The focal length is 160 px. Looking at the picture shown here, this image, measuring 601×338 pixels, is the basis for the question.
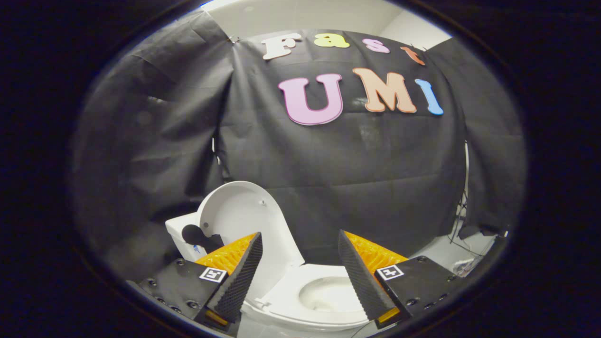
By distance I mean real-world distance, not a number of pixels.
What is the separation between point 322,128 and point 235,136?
42.1cm

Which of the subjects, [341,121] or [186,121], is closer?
[186,121]

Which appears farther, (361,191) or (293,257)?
(361,191)

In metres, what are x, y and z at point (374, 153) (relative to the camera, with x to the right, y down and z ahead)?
(0.329, -0.081, 0.634)

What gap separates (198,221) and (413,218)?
89.5cm

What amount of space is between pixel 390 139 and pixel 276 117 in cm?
54.1

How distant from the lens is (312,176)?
2.197 feet

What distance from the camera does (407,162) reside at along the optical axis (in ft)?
2.020

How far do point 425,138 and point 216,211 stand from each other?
929 mm

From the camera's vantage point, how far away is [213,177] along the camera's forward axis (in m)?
0.621

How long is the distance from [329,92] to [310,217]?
673 millimetres

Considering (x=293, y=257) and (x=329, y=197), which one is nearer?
(x=293, y=257)

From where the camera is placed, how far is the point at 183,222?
0.867 ft

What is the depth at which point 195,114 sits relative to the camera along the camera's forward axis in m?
0.520

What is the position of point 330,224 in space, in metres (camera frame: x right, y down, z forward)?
(0.139, 0.292, 0.668)

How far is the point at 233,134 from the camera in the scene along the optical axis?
27.86 inches

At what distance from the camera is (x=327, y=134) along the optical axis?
656 millimetres

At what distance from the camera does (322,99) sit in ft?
2.125

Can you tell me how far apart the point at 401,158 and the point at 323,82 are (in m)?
0.551

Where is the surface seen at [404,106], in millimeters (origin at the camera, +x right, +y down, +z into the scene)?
(523, -371, 598)

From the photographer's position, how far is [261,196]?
0.466 metres
